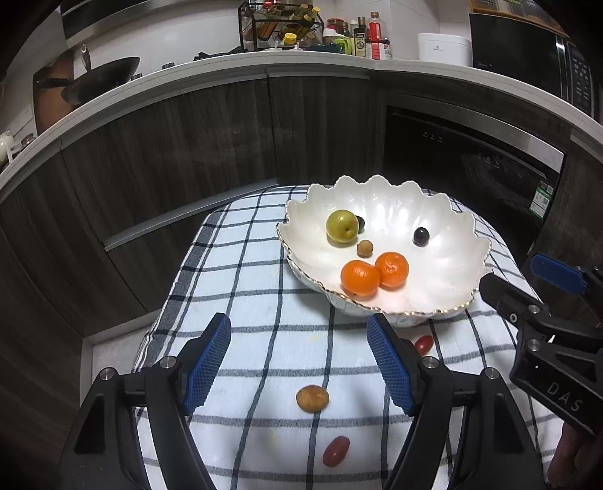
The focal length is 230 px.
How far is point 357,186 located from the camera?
37.9cm

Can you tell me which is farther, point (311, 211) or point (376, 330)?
point (311, 211)

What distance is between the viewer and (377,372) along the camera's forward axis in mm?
200

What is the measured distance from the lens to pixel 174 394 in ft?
0.193

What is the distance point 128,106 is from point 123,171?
0.565ft

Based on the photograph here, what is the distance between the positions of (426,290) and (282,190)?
36.3 cm

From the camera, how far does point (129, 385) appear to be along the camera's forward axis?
2.36 inches

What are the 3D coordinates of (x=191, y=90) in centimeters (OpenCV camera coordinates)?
(-26.2, -40.6, 41.4)

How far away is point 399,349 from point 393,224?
0.323 m

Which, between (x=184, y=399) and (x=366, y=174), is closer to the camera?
(x=184, y=399)

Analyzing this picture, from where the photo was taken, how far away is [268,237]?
37.1 centimetres

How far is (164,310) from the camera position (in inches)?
10.21

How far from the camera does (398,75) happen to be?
519 mm

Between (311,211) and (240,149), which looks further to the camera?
(240,149)

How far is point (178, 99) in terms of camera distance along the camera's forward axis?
41.3 cm

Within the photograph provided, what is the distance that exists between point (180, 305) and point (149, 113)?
0.478 metres

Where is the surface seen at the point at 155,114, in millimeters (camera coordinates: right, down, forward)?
(-350, -348, 406)

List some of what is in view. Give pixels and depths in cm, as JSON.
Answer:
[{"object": "checked cloth", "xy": [241, 294], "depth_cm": 28.6}, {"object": "brown oval fruit", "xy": [312, 398], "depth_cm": 16.7}]
